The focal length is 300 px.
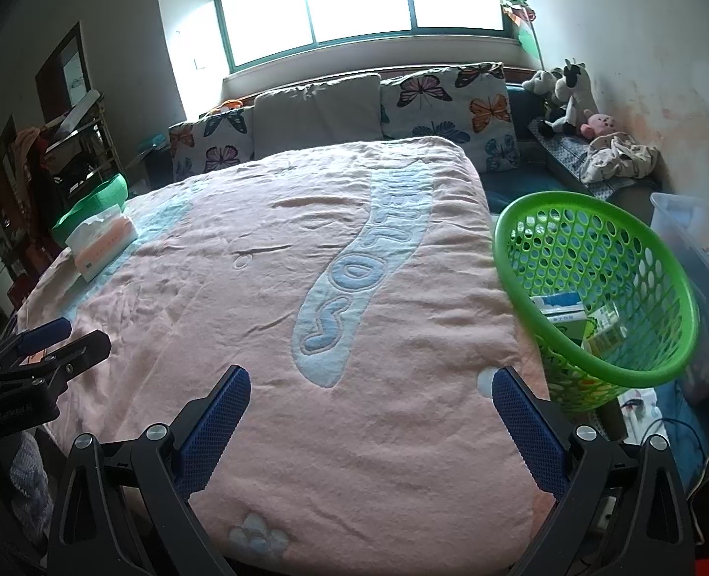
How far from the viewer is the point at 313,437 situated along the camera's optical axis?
17.8 centimetres

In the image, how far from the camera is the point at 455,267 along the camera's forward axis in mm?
266

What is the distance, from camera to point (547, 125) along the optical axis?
93.2 cm

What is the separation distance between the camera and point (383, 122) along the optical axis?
1089mm

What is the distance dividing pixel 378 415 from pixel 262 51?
2421 millimetres

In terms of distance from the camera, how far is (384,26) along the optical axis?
146.0cm

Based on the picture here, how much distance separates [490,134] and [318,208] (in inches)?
39.30

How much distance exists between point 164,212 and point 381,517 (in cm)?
67.5

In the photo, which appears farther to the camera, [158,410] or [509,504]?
[158,410]

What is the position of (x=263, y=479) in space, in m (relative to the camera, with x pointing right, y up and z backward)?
(-0.060, -0.123, -0.159)

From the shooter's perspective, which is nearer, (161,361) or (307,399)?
(307,399)

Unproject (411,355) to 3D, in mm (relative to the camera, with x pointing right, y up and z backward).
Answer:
(41, -49, -212)

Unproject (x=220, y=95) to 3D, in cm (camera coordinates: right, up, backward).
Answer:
(-97.6, 135.8, -166.5)

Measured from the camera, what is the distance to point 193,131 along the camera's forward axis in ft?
3.81

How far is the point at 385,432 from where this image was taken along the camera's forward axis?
17.4cm

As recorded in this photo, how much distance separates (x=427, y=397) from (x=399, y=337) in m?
0.06

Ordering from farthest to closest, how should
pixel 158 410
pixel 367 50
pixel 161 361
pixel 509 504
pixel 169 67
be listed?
pixel 367 50
pixel 169 67
pixel 161 361
pixel 158 410
pixel 509 504

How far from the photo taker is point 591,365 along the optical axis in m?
0.16

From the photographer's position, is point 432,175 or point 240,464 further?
point 432,175

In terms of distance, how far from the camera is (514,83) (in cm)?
112.4

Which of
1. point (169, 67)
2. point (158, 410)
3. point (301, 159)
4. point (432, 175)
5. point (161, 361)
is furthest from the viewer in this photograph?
point (169, 67)

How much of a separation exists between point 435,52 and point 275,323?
1.99 meters

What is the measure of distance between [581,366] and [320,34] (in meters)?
2.31
